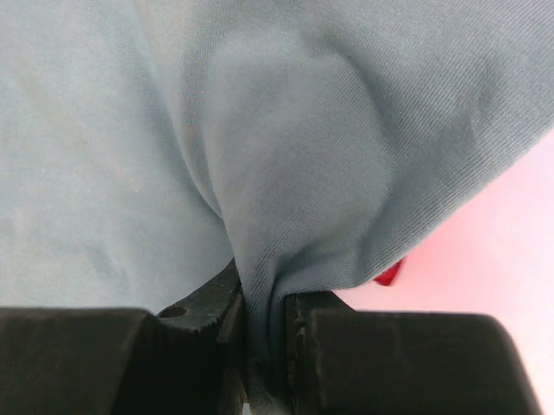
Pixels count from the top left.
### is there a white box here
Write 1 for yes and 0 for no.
0

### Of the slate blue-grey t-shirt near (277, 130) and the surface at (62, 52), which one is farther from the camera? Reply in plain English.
The surface at (62, 52) is farther.

